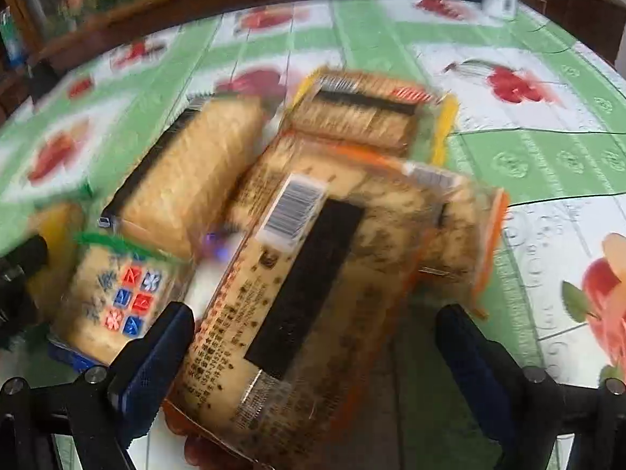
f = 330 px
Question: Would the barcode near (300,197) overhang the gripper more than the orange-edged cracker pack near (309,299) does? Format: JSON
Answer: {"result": "no"}

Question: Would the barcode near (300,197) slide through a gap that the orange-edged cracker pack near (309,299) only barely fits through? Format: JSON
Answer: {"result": "yes"}

